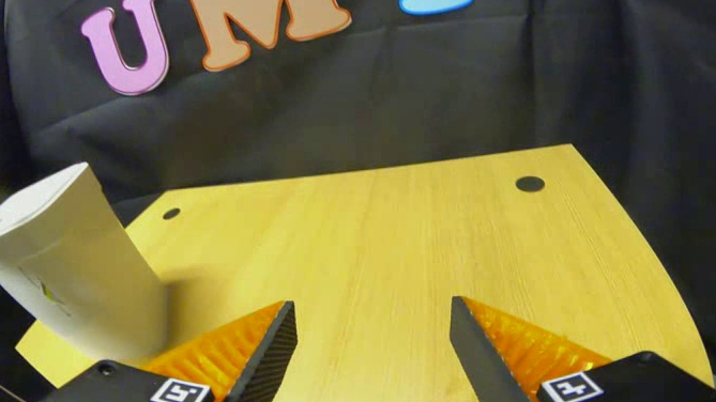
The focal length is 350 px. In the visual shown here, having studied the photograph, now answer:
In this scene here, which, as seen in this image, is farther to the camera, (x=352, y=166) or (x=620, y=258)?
(x=352, y=166)

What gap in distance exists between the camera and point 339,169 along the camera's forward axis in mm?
896

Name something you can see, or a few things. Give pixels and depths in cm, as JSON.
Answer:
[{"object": "bare wooden desktop", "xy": [383, 248], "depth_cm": 55.8}]

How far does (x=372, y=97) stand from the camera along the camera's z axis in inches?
31.10

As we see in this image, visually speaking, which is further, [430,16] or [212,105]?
[212,105]

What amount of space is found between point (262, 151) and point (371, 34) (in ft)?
1.380

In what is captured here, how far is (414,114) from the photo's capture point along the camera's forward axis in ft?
2.653

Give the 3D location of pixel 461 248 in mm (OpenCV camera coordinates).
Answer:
(156, 82, 512)

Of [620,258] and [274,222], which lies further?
[274,222]

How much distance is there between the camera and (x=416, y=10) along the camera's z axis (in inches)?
26.45

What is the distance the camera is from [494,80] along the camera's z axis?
749 mm

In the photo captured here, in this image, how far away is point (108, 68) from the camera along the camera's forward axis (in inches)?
26.50

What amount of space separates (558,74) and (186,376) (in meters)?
0.940

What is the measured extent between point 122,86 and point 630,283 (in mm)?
1116

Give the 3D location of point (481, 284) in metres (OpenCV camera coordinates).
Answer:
(0.162, 0.127, 0.436)

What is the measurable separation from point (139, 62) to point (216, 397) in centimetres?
90.0

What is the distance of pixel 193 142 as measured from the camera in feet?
2.765

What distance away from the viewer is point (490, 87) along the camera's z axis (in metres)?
0.759
